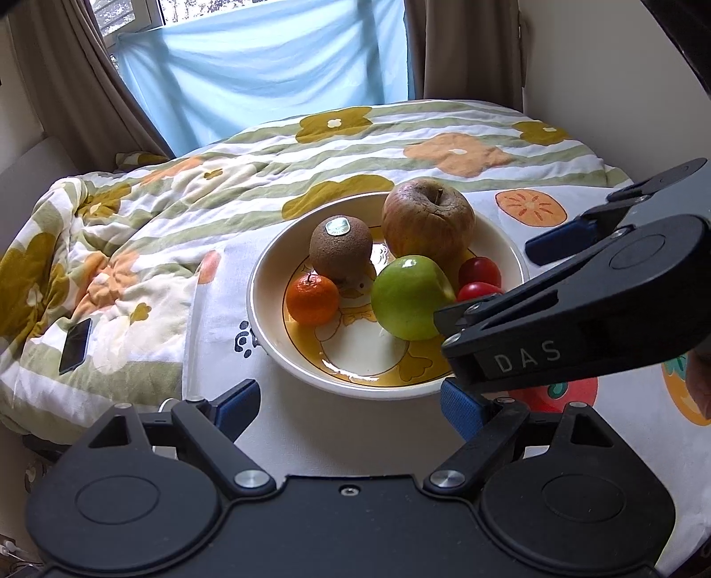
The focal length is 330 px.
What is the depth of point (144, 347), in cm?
49.3
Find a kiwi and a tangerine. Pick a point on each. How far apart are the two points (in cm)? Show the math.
Kiwi: at (341, 243), depth ≈ 24.2 cm
Tangerine: at (312, 298), depth ≈ 22.2 cm
Gap across the image ≈ 4.5 cm
Depth gap = 24.2 - 22.2 = 2.0 cm
Distance = √(gap across the image² + depth gap²) = √(4.5² + 2.0²) = 4.9 cm
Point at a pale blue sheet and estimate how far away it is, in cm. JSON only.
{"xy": [205, 79], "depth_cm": 113.5}
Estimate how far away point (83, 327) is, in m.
0.572
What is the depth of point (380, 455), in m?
0.178
